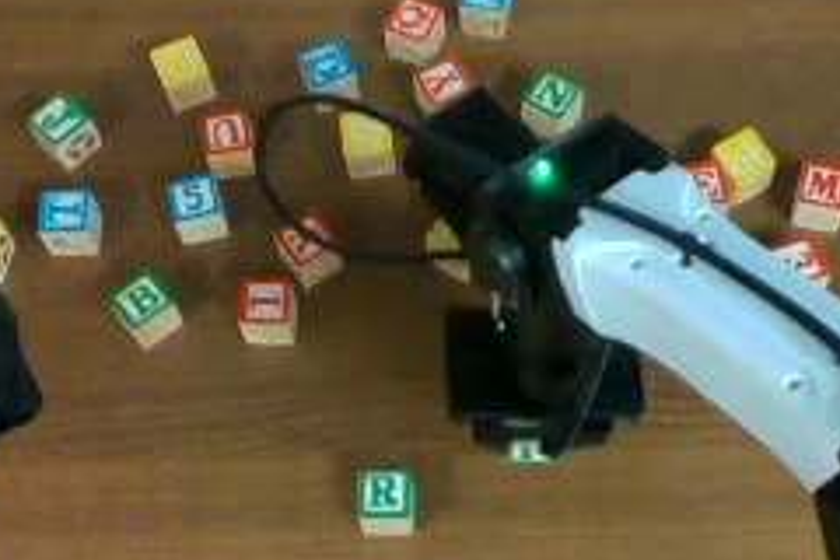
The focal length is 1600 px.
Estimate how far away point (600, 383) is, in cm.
83.2
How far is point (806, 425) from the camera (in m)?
0.544
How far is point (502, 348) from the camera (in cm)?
80.1
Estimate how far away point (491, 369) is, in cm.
82.8
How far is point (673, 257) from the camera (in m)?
0.616
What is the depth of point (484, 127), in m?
0.748
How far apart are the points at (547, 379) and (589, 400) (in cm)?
4.4
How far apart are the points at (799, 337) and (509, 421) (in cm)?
27.4
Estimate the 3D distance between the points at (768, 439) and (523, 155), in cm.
21.5
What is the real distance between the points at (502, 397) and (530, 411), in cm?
1.6
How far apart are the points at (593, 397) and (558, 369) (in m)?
0.052
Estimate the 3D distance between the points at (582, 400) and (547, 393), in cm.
2.8
